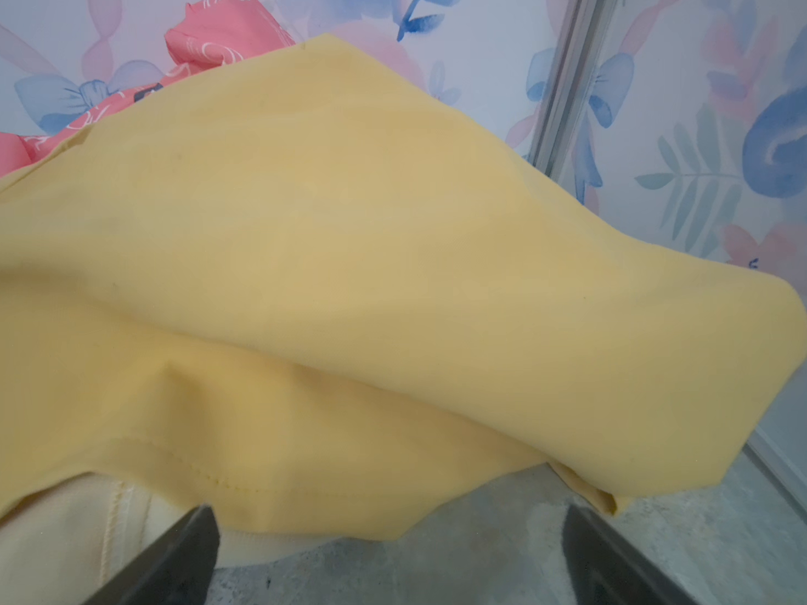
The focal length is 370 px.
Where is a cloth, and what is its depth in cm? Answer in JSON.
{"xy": [284, 309], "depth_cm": 12.3}
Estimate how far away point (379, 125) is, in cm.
17.3
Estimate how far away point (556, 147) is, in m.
0.458
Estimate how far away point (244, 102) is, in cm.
18.3
